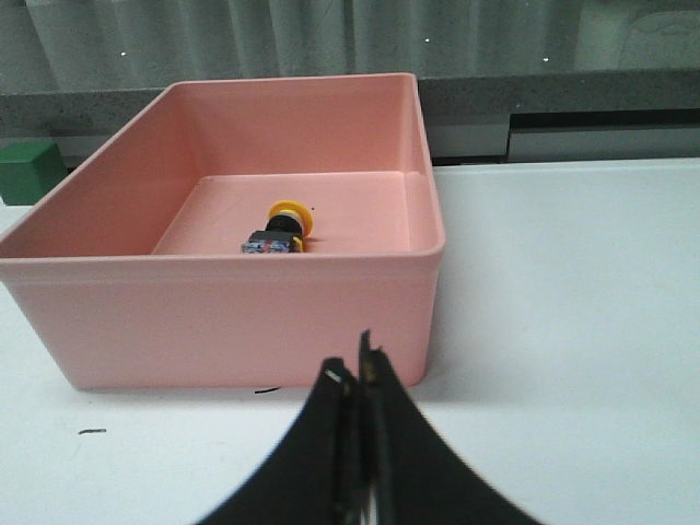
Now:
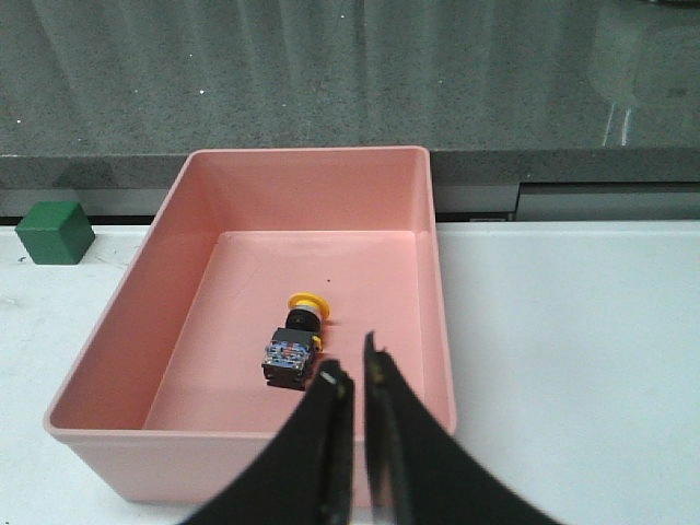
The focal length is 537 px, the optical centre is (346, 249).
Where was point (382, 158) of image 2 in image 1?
[367, 85]
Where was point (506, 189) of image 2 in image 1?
[497, 128]
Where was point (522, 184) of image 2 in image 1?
[512, 116]
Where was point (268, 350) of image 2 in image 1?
[244, 247]
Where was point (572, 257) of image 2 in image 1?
[567, 186]
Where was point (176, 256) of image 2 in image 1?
[151, 170]
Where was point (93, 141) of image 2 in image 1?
[74, 84]
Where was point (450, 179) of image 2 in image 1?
[438, 113]
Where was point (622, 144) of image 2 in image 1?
[611, 68]
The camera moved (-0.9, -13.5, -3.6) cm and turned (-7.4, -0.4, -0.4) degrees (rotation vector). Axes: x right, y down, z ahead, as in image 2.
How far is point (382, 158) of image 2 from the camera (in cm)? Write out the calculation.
In image 1: (367, 85)
Lens distortion: small
With the camera's turn undone = (367, 85) rotated by (7.4, 0.4, 0.4) degrees = (373, 6)
Shift in y = 6 - 158 = -152 px
Pixels from centre = 6 - 249 = -243 px
Depth = (focal length * move down - pixels from centre * move ahead) / shift = (537 * (-13.5) - (-243) * (-3.6)) / (-152) = (-7249.5 - 874.8) / (-152) = -8124.3 / (-152) = 53.4 cm
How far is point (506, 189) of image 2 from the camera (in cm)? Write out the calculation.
In image 1: (497, 128)
Lens distortion: small
With the camera's turn undone = (497, 128) rotated by (7.4, 0.4, 0.4) degrees = (508, 53)
Shift in y = 53 - 189 = -136 px
Pixels from centre = 53 - 249 = -196 px
Depth = (focal length * move down - pixels from centre * move ahead) / shift = (537 * (-13.5) - (-196) * (-3.6)) / (-136) = (-7249.5 - 705.6) / (-136) = -7955.1 / (-136) = 58.5 cm
